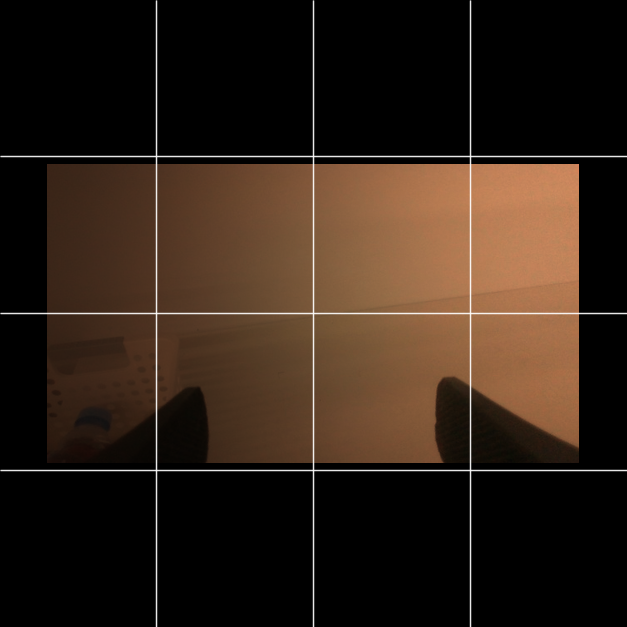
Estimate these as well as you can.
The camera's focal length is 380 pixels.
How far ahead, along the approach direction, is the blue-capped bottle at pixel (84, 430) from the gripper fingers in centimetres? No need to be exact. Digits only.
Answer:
21
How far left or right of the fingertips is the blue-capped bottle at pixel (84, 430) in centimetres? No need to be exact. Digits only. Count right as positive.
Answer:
-23
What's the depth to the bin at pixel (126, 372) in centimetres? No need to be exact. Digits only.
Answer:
41
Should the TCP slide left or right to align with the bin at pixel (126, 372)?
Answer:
left
